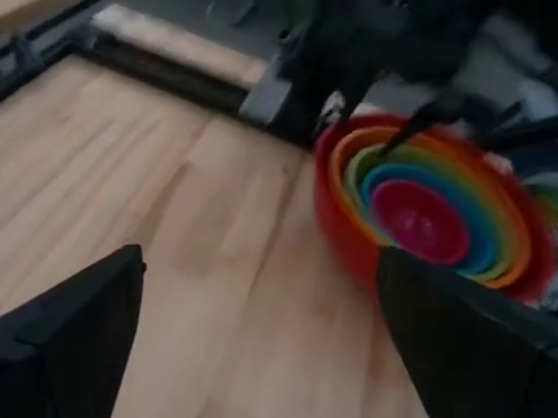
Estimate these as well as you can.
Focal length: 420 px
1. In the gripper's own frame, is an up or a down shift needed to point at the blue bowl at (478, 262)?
It's down in the gripper's frame.
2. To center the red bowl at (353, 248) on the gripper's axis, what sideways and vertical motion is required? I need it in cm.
Move 10.4cm right and 12.7cm down.
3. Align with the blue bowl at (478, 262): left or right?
The answer is right.
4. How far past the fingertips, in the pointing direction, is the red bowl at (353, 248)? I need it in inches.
That'd be 10.3in.
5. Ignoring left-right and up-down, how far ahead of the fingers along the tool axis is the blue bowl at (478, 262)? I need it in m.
Looks like 0.297m.
